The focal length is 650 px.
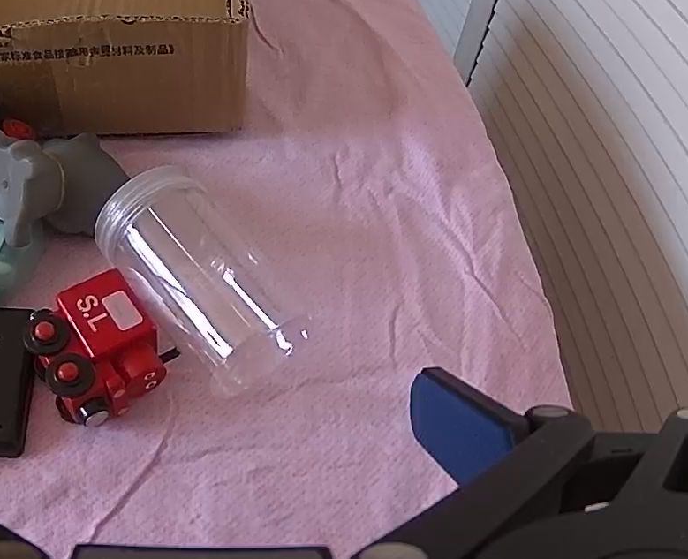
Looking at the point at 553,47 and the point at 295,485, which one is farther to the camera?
the point at 553,47

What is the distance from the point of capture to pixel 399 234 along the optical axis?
33.2cm

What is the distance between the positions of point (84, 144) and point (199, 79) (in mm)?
67

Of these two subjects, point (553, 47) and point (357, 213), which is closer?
point (357, 213)

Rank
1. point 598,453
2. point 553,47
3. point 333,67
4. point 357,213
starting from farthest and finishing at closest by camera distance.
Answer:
point 553,47, point 333,67, point 357,213, point 598,453

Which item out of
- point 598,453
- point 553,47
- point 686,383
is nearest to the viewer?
point 598,453

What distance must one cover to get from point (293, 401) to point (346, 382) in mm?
25

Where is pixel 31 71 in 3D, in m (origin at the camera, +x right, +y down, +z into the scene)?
(-0.151, -0.102, 0.284)

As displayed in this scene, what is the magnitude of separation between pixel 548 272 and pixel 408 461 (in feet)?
1.453

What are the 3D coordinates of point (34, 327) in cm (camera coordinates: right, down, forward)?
(-11.9, 2.0, 23.4)

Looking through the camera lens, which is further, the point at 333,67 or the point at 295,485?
the point at 333,67

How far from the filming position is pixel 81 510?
225mm

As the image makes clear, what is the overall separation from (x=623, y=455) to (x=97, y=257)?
25.9 cm

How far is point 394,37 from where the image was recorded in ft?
1.433

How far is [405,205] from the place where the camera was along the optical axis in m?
0.345

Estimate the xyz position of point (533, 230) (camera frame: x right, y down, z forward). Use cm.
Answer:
(20.6, -4.9, 68.9)

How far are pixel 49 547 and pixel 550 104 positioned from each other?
586 millimetres

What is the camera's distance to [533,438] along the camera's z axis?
8.8 cm

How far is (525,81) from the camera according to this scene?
66.9 cm

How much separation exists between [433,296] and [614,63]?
0.343m

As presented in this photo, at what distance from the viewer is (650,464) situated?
0.078 metres

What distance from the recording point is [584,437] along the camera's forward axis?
0.288 feet

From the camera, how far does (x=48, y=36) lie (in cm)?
27.0
